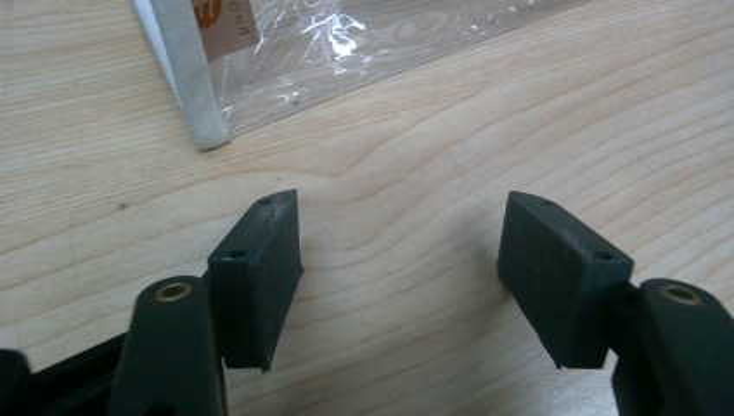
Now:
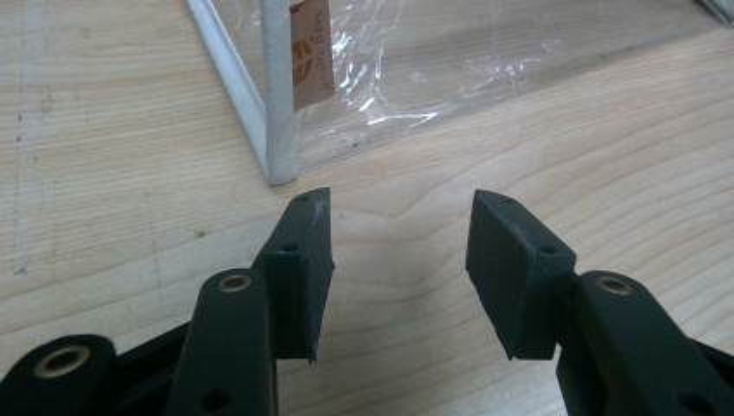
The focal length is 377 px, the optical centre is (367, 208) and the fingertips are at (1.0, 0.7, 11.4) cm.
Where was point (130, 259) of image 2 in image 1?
[44, 236]
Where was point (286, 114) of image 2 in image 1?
[196, 62]
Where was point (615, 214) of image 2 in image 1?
[589, 160]
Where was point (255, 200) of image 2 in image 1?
[184, 166]
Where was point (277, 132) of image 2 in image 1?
[189, 83]
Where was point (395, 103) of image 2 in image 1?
[337, 57]
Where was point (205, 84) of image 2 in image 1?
[135, 49]
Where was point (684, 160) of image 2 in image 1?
[670, 98]
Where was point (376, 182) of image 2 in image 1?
[318, 141]
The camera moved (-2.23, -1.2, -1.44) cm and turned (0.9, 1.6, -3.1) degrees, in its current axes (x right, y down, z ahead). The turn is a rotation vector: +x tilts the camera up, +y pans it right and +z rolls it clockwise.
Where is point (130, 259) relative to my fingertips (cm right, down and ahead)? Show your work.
Same point in image 1: (44, 236)
Lens distortion: small
Without the rotation = (44, 236) rotated by (-0.9, -1.6, 3.1) degrees = (24, 224)
Parallax in x = 24 - 130 = -106 px
Pixels from centre = 24 - 367 = -343 px
Depth = (focal length * move right - pixels from centre * move ahead) / parallax = (377 * (-2.23) - (-343) * (-1.44)) / (-106) = (-840.71 - 493.92) / (-106) = -1334.63 / (-106) = 12.6 cm
Right of the camera = (x - centre x) * depth / focal length = (130 - 367) * 12.6 / 377 = -7.9 cm
Down from the camera = (y - centre y) * depth / focal length = (259 - 208) * 12.6 / 377 = 1.7 cm
From the fingertips = (right, down, depth) - fingertips = (-7.9, 1.7, 12.6) - (1.0, 0.7, 11.4) = (-8.9, 1.0, 1.2) cm
Would closing now pinch that exact spot? no
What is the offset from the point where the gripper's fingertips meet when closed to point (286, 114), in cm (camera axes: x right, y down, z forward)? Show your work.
Same point in image 1: (196, 62)
Lens distortion: small
Without the rotation = (196, 62) rotated by (-0.9, -1.6, 3.1) degrees = (192, 58)
Parallax in x = 192 - 286 = -94 px
Pixels from centre = 192 - 367 = -175 px
Depth = (focal length * move right - pixels from centre * move ahead) / parallax = (377 * (-2.23) - (-175) * (-1.44)) / (-94) = (-840.71 - 252) / (-94) = -1092.71 / (-94) = 11.6 cm
Right of the camera = (x - centre x) * depth / focal length = (286 - 367) * 11.6 / 377 = -2.5 cm
Down from the camera = (y - centre y) * depth / focal length = (114 - 208) * 11.6 / 377 = -2.9 cm
From the fingertips = (right, down, depth) - fingertips = (-2.5, -2.9, 11.6) - (1.0, 0.7, 11.4) = (-3.5, -3.6, 0.2) cm
Would closing now pinch that exact spot? no
